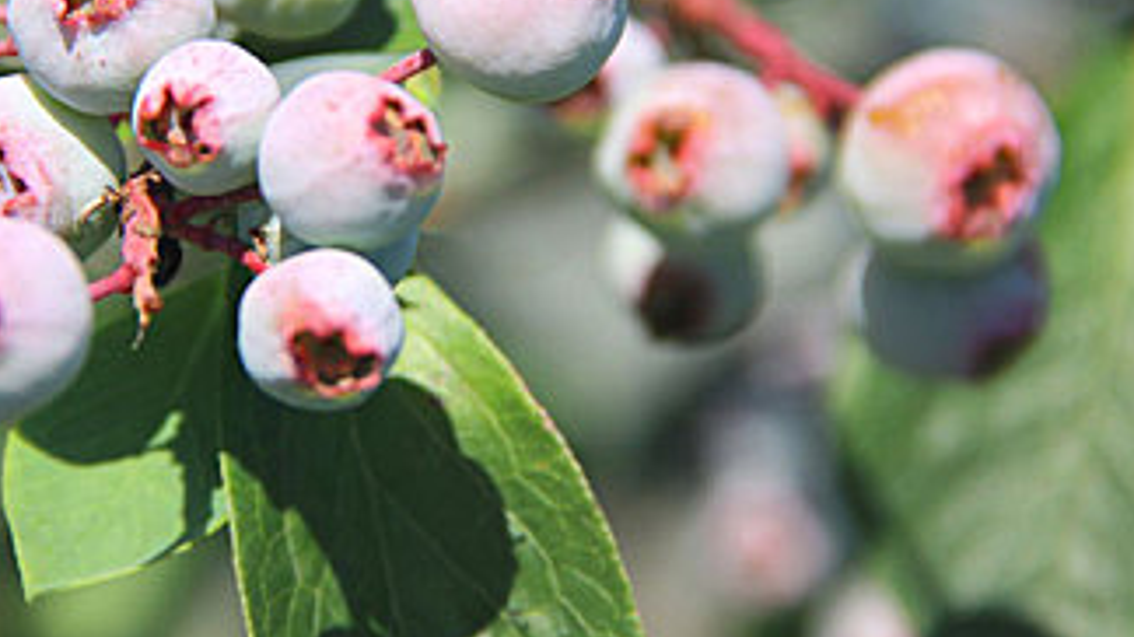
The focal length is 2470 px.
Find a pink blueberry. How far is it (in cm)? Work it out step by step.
Position in the image: (950, 159)
Edge pixels: (862, 225), (1034, 92)
Apparent size = √((1034 - 862)² + (225 - 92)²) = 217 px
Real size ≈ 1.4 cm
Depth = focal length · real size / apparent size = 2470 · 1.4 / 217 = 15.9 cm
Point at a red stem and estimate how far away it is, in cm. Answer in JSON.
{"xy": [761, 43], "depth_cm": 17.0}
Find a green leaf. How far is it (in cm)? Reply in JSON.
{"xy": [1104, 432], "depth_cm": 19.3}
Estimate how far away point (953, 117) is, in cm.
15.5
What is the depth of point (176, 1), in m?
0.134
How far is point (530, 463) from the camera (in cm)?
14.4
